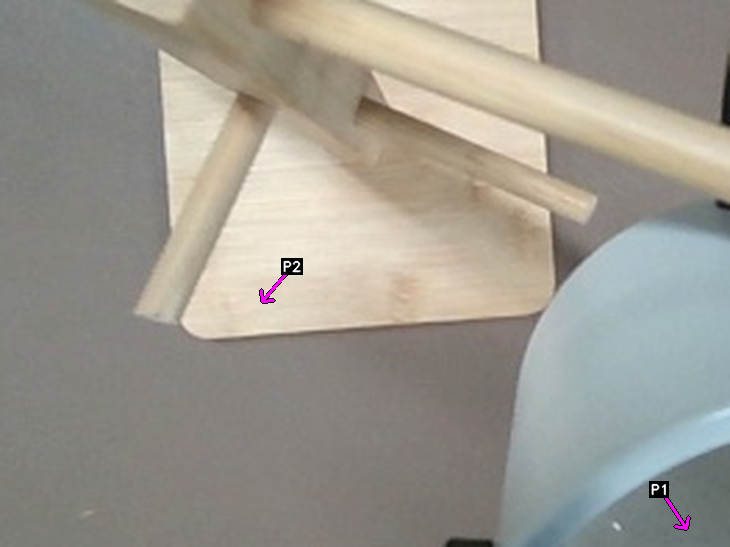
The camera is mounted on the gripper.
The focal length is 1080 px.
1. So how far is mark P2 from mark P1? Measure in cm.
approx 28.4 centimeters
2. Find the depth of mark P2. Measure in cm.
It's roughly 47.2 centimeters from the lens.
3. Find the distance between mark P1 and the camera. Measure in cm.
21.2 centimeters from the camera.
